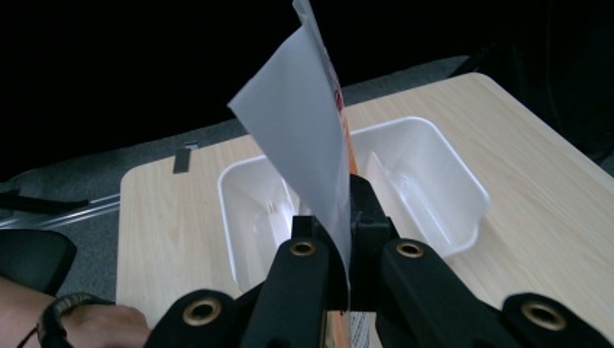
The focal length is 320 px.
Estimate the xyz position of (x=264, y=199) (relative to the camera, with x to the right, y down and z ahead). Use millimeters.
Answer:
(-49, 29, 376)

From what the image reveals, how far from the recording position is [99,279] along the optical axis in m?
1.052

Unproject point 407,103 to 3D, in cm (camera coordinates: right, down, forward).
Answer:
(16.2, -11.3, 50.0)

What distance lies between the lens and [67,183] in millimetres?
1305

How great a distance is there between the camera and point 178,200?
414 mm

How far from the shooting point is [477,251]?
343 mm

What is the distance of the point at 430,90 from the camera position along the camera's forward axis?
0.515m

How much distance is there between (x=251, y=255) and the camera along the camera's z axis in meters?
0.328

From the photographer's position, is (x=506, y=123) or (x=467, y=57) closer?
(x=506, y=123)

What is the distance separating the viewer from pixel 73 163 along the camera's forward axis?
1370mm

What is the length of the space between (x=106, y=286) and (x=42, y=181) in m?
0.631

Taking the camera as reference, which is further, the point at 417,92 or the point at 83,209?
the point at 83,209

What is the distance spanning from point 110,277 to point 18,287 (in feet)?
2.947

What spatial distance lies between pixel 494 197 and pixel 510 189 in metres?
0.026

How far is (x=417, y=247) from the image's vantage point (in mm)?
72

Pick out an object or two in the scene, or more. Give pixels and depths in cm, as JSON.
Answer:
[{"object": "white tub", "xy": [464, 190], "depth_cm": 30.7}]

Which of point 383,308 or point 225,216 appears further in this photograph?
point 225,216

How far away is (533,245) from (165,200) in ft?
1.458
